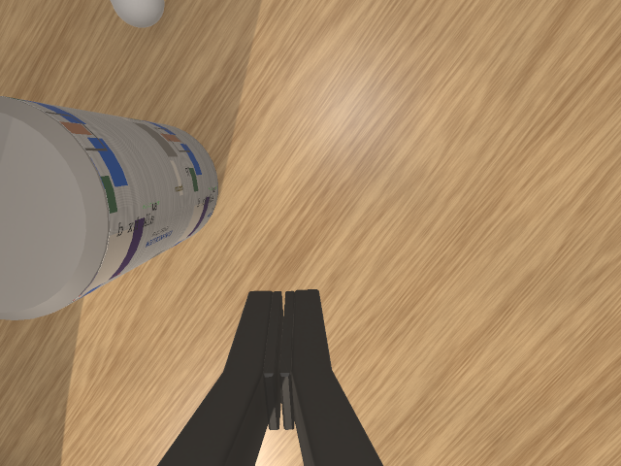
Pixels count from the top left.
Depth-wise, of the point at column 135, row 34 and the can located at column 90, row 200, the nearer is the can located at column 90, row 200.
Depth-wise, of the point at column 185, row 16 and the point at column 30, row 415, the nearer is the point at column 185, row 16.
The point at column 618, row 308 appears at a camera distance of 24 centimetres.
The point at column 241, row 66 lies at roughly 23 centimetres from the camera.
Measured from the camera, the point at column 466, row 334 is 24 centimetres away.
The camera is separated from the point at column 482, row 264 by 24 centimetres.
